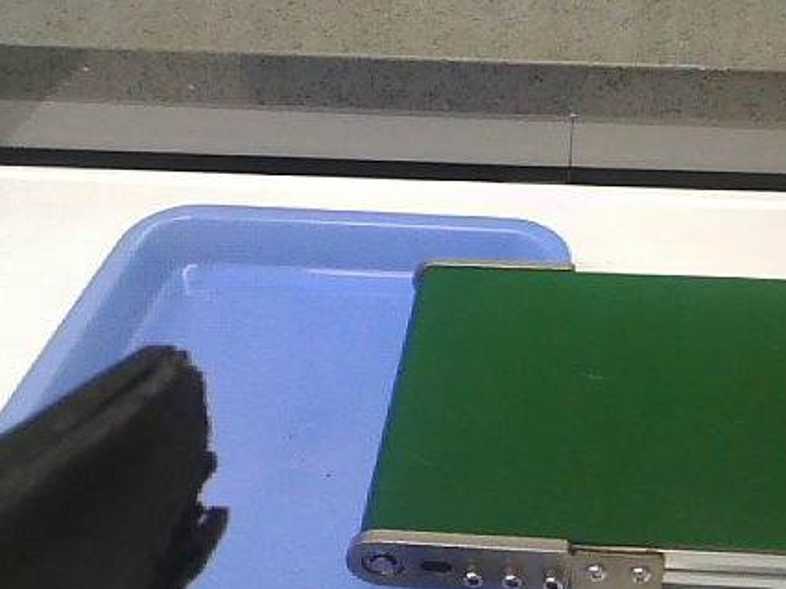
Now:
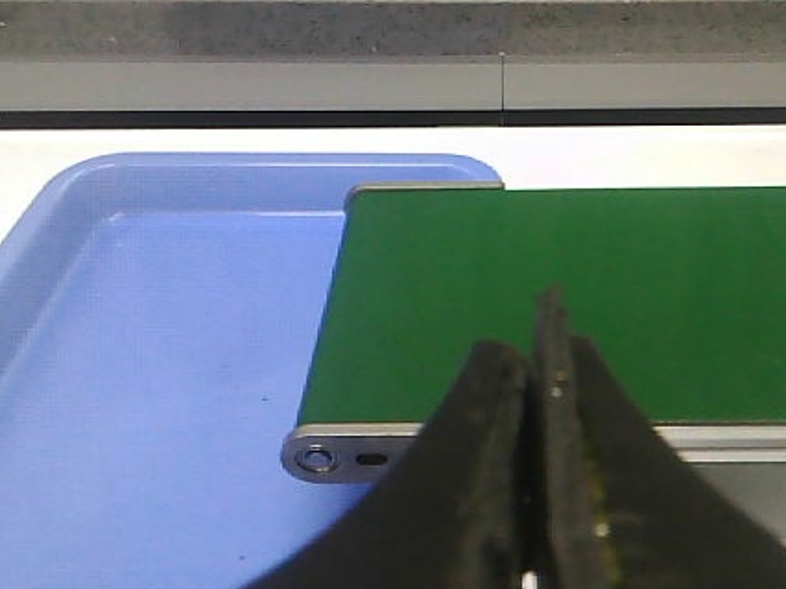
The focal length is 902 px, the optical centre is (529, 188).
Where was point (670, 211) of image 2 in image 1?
[744, 306]
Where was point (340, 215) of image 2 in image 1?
[409, 281]
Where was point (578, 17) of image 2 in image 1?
[652, 81]
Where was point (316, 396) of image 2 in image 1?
[382, 497]
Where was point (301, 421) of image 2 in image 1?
[367, 525]
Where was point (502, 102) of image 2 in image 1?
[569, 160]
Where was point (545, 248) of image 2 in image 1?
[614, 341]
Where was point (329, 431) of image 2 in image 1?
[394, 537]
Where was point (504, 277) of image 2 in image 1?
[573, 373]
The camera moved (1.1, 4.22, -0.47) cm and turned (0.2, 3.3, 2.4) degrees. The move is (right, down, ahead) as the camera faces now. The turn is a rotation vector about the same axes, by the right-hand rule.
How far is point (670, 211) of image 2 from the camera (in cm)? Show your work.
Match in image 1: (744, 306)
Lens distortion: small
Without the rotation = (744, 306) rotated by (-0.2, -3.3, -2.4) degrees = (695, 300)
Parallax in y = 300 - 211 = 89 px
Pixels from centre = 300 - 188 = 112 px
Depth = (focal length × move down - pixels from centre × move ahead) / parallax = (902 × 4.22 - 112 × (-0.47)) / 89 = (3806.44 - (-52.64)) / 89 = 3859.08 / 89 = 43.4 cm
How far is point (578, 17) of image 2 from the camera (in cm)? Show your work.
Match in image 1: (652, 81)
Lens distortion: small
Without the rotation = (652, 81) rotated by (-0.2, -3.3, -2.4) degrees = (595, 81)
Parallax in y = 81 - 17 = 64 px
Pixels from centre = 81 - 188 = -107 px
Depth = (focal length × move down - pixels from centre × move ahead) / parallax = (902 × 4.22 - (-107) × (-0.47)) / 64 = (3806.44 - 50.29) / 64 = 3756.15 / 64 = 58.7 cm
